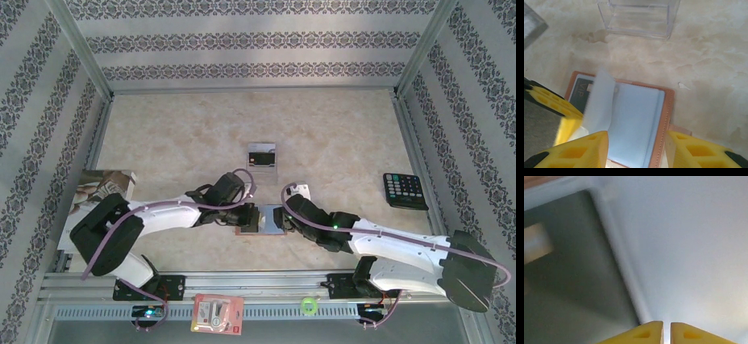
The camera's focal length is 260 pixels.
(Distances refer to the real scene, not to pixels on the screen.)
> Distance between the spot at pixel (650, 184) and the spot at pixel (604, 260) please
Just about 41 mm.
> Would you say the spot at pixel (677, 236) sits under 70 mm away from the camera? Yes or no?
No
> I'm wondering how far the spot at pixel (636, 204) is from the spot at pixel (677, 236).
Looks like 30 mm.
> Tell me how far into the scene the spot at pixel (545, 246) sits, measured from the camera.
It's 100 mm away.
